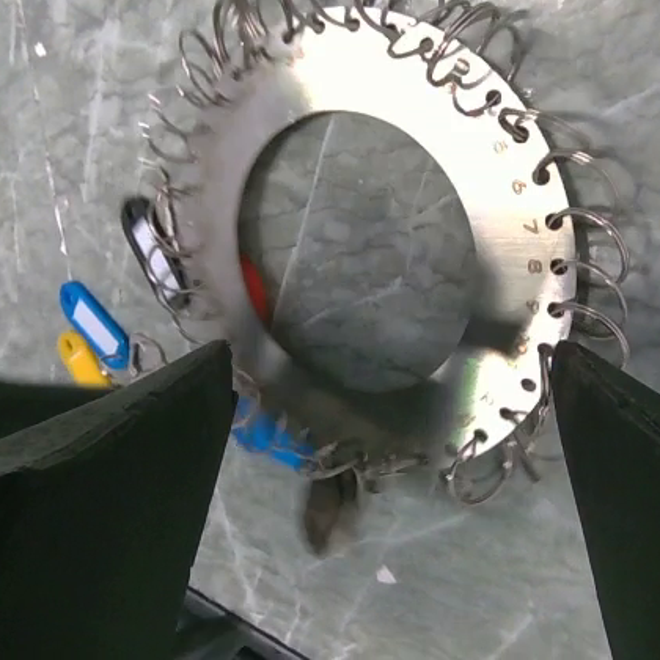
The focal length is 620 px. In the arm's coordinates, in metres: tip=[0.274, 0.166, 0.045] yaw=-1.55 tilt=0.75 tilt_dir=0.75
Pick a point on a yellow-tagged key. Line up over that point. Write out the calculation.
Yellow-tagged key: at (77, 357)
Where the gripper would land: (462, 307)
Gap right in the image ≈ -0.198 m
Gap up in the image ≈ -0.065 m
Image right, in the arm's axes = (cos(yaw), sin(yaw)) = (cos(-1.55), sin(-1.55)) = (0.021, -1.000)
Image up, in the arm's axes = (-sin(yaw), cos(yaw)) = (1.000, 0.021)
Move = gap right × image right + gap up × image up = -0.198 × (0.021, -1.000) + (-0.065) × (1.000, 0.021) = (-0.069, 0.197) m
Target = tip + move = (0.274, 0.166) + (-0.069, 0.197) = (0.205, 0.363) m
Length of the move = √((-0.069)² + 0.197²) = 0.209 m
Lined up before the move (within 0.02 m)? 0.209 ≥ 0.02, so no
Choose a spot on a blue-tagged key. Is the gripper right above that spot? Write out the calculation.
Blue-tagged key: at (84, 313)
Where the gripper would land: (462, 307)
Gap right in the image ≈ -0.186 m
Gap up in the image ≈ -0.039 m
Image right, in the arm's axes = (cos(yaw), sin(yaw)) = (cos(-1.55), sin(-1.55)) = (0.021, -1.000)
Image up, in the arm's axes = (-sin(yaw), cos(yaw)) = (1.000, 0.021)
Move = gap right × image right + gap up × image up = -0.186 × (0.021, -1.000) + (-0.039) × (1.000, 0.021) = (-0.043, 0.185) m
Target = tip + move = (0.274, 0.166) + (-0.043, 0.185) = (0.231, 0.351) m
Length of the move = √((-0.043)² + 0.185²) = 0.190 m
Lined up (within 0.02 m)? 0.190 ≥ 0.02, so no
